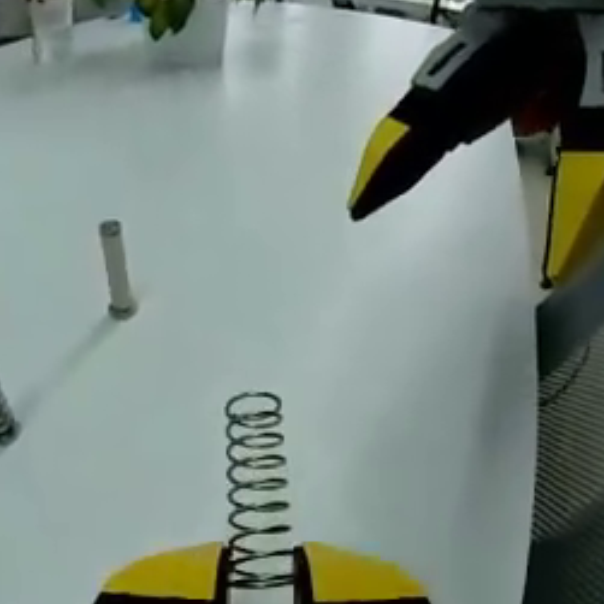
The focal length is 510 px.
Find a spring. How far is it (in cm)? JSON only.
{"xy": [261, 484], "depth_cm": 21.0}
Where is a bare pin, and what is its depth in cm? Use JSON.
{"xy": [119, 270], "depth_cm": 27.0}
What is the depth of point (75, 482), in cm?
20.3
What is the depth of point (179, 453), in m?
0.220
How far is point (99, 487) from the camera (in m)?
0.203
